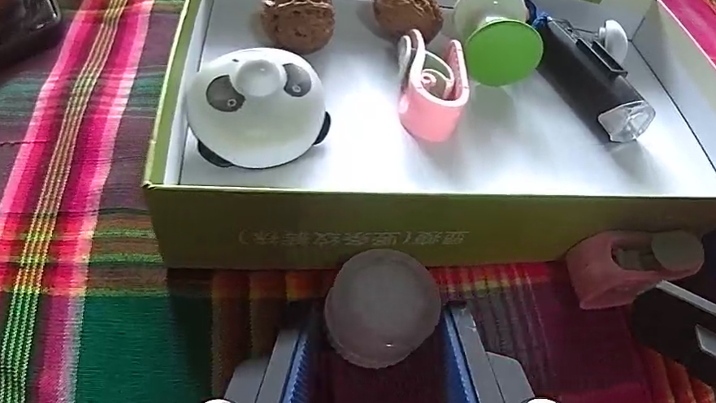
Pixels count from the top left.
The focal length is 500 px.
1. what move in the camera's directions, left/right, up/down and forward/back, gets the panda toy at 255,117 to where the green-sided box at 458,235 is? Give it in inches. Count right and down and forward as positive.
[2.3, 1.3, -0.6]
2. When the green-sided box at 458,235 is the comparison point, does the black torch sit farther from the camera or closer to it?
farther
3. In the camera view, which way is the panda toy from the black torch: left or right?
left
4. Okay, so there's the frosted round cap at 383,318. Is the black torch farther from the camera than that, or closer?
farther
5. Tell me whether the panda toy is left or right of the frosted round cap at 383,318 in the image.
left
